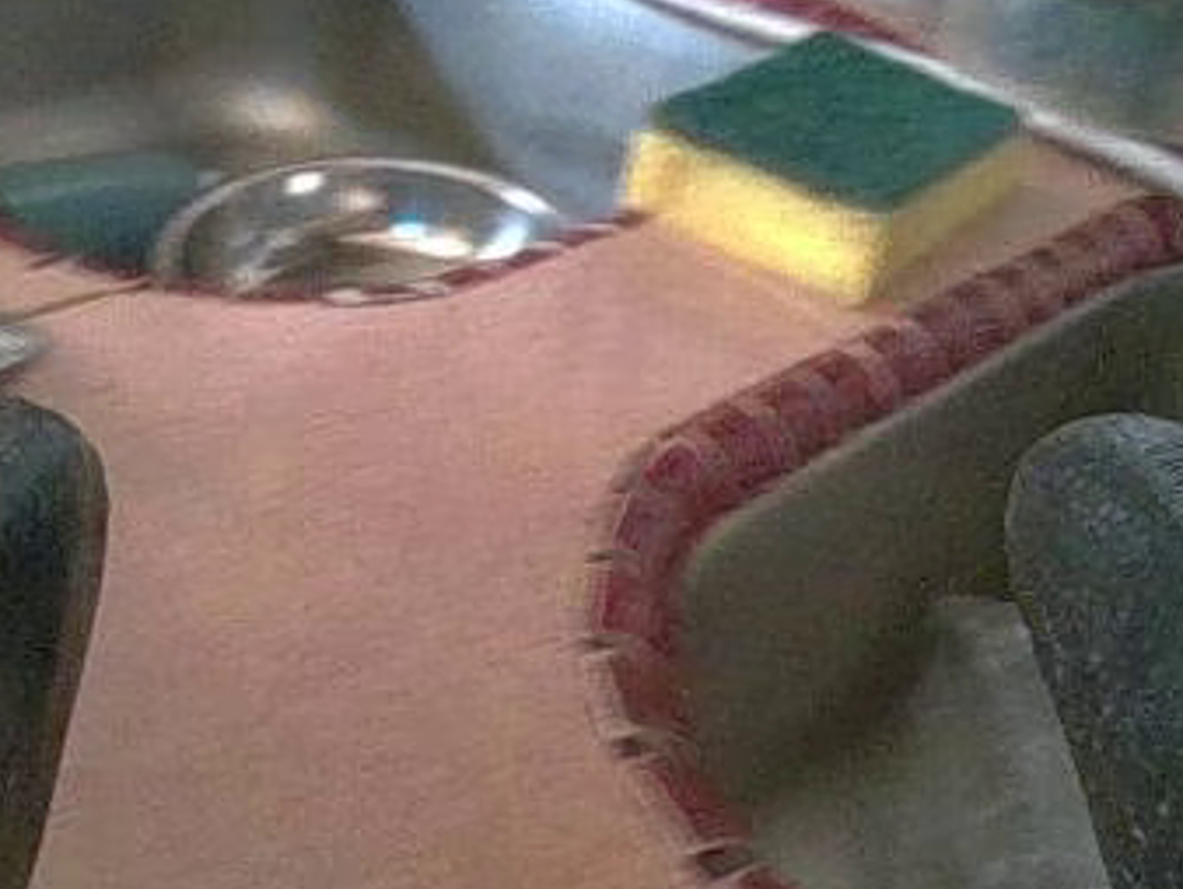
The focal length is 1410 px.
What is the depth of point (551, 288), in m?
0.315
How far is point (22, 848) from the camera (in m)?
0.084
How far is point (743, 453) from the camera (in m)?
0.275
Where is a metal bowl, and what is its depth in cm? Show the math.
Pixel: (337, 225)
Endpoints: (161, 233), (559, 217)
Apparent span = √((559 - 161)² + (233 - 217)²) = 398 px
Physical span ≈ 13.5 cm
Depth = focal length × physical span / apparent span = 1410 × 13.5 / 398 = 47.8 cm
